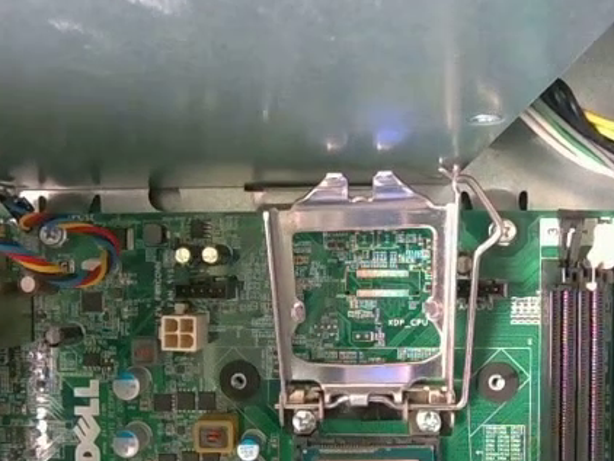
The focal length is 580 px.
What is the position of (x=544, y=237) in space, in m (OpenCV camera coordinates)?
(0.068, 0.002, 0.161)

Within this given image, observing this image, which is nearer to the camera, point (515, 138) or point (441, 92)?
point (441, 92)

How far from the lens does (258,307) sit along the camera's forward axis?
0.168m

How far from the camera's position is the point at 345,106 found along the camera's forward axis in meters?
0.093

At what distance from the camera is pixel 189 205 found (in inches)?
7.09

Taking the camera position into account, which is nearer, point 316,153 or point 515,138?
point 316,153

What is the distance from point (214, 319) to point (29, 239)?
0.198ft

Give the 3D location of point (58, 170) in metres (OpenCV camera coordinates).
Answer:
(-0.063, -0.015, 0.151)

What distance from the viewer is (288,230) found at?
14.7 centimetres

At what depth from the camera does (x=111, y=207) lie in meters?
0.182

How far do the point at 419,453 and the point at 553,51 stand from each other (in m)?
0.122

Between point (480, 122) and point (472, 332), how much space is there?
0.070 metres

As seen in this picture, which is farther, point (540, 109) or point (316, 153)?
point (540, 109)

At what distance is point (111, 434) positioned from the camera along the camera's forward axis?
0.556 ft

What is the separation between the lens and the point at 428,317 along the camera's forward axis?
0.534 feet

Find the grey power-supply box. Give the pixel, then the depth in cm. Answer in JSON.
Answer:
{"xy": [237, 42], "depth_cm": 6.8}

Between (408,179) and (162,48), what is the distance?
0.345 feet

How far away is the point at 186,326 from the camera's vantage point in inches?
6.29
